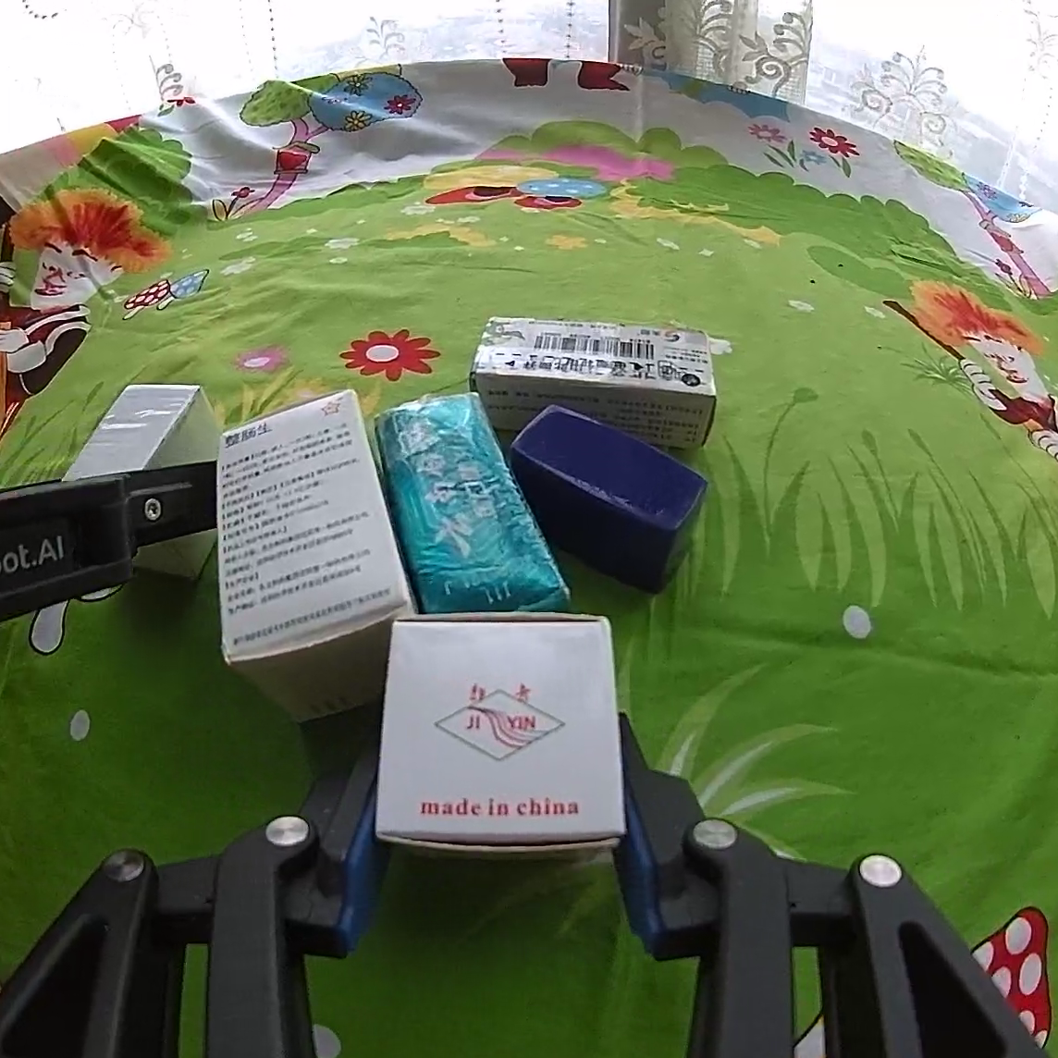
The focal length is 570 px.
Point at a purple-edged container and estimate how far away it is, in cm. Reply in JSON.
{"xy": [606, 498], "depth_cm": 13.1}
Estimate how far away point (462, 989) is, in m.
0.101
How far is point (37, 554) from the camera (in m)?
0.068
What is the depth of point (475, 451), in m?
0.139
